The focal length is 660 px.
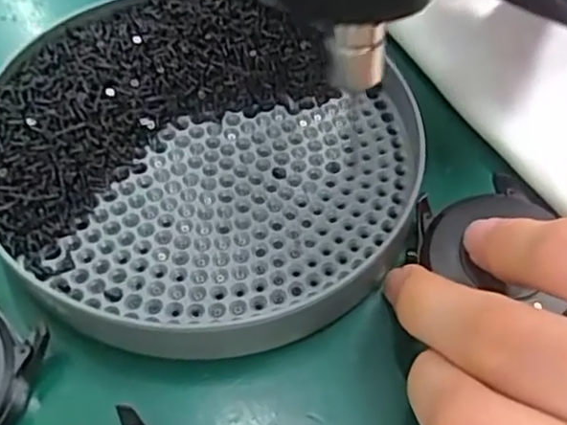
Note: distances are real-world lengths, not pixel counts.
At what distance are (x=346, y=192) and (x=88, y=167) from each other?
6.8 centimetres

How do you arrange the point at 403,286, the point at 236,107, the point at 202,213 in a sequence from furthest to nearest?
the point at 236,107 → the point at 202,213 → the point at 403,286

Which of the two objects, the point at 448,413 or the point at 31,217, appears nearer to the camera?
the point at 448,413

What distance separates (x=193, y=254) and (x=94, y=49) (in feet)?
0.229

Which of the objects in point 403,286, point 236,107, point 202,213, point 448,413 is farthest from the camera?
point 236,107

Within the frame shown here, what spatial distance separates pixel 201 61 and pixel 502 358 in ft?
0.419

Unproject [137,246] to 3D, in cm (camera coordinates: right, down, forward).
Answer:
(-3.6, 0.9, 17.5)

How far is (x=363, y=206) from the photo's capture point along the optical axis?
18.2 centimetres

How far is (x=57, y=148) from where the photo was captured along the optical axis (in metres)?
0.185

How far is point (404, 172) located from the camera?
0.617 feet

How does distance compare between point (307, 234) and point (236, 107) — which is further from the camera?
point (236, 107)

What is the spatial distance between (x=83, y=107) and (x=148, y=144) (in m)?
0.019

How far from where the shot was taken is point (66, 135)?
0.187m

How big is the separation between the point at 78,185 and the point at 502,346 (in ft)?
0.383

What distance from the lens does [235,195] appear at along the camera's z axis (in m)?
0.184

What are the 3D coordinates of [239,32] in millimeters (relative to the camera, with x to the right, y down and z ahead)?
(-12, -53, 209)

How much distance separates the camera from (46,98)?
191 millimetres

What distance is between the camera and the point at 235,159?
191 millimetres

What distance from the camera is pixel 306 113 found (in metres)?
0.200

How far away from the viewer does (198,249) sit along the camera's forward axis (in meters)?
0.174

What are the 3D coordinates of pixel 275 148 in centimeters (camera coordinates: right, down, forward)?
(-0.1, -1.8, 19.3)

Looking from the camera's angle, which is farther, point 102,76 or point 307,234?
point 102,76

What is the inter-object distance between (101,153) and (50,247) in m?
0.029
